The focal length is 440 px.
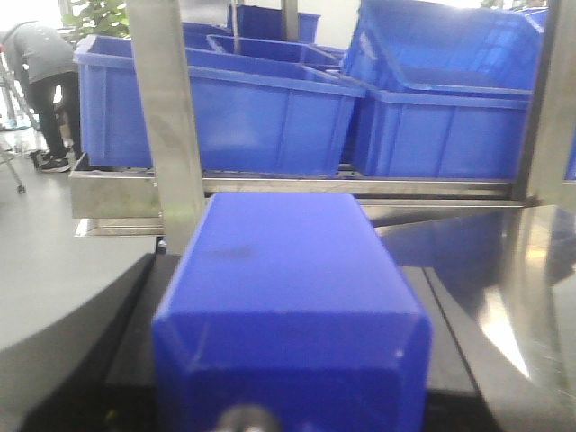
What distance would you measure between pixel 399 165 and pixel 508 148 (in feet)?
0.693

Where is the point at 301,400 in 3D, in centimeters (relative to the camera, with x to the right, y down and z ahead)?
(0.4, 3.0, 6.6)

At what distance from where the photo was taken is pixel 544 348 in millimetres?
451

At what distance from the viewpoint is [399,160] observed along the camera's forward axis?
2.595 ft

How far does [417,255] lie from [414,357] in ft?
1.971

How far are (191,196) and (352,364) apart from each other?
0.609 m

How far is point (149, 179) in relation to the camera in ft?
2.200

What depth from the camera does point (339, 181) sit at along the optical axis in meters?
0.749

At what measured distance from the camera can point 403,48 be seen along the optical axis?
40.25 inches

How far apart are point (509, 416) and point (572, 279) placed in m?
0.609

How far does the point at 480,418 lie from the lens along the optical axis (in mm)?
68

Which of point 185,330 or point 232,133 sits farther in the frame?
point 232,133

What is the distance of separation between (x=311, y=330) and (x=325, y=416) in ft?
0.041

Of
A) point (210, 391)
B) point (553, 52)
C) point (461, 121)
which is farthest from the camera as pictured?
point (461, 121)

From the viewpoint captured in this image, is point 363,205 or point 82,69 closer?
point 82,69

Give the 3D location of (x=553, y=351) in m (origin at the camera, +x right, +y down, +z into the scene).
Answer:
(0.277, 0.155, 0.447)

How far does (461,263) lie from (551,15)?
417mm

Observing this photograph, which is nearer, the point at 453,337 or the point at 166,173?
the point at 453,337

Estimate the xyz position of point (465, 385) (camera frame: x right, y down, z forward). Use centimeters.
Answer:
(3.1, 3.1, 7.3)

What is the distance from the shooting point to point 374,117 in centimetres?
77.9

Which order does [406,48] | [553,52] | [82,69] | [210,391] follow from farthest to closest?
1. [406,48]
2. [553,52]
3. [82,69]
4. [210,391]

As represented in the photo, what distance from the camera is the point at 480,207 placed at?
77.0cm

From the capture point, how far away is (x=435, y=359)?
0.258ft
